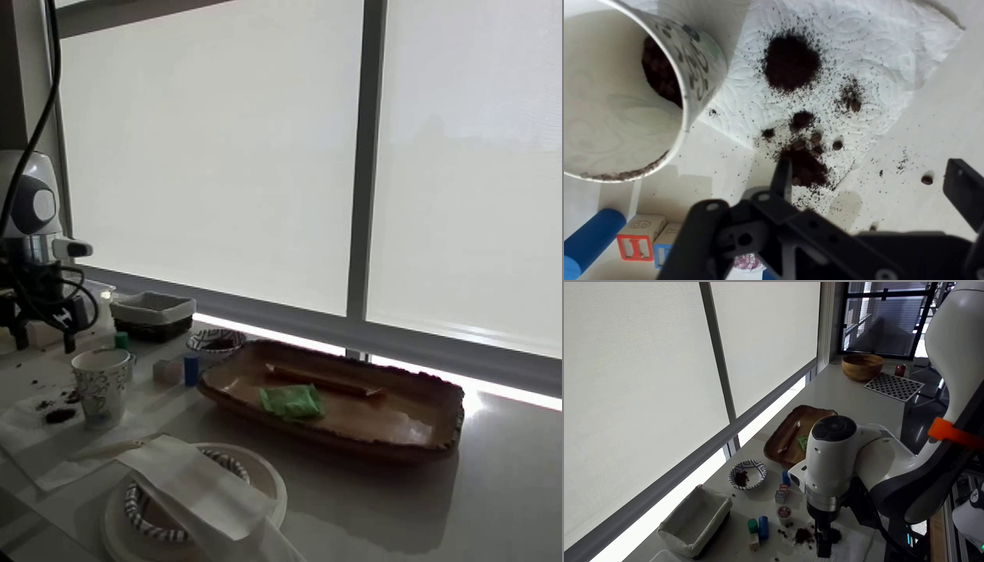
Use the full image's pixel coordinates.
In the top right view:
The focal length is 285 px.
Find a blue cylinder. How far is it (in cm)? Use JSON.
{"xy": [591, 241], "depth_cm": 24.5}
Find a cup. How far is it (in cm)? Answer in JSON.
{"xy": [697, 65], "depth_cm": 14.1}
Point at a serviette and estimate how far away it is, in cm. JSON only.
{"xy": [885, 46], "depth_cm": 22.6}
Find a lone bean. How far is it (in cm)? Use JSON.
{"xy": [926, 179], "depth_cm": 26.7}
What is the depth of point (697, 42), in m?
0.17
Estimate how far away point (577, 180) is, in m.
0.27
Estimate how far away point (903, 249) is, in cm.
8.9
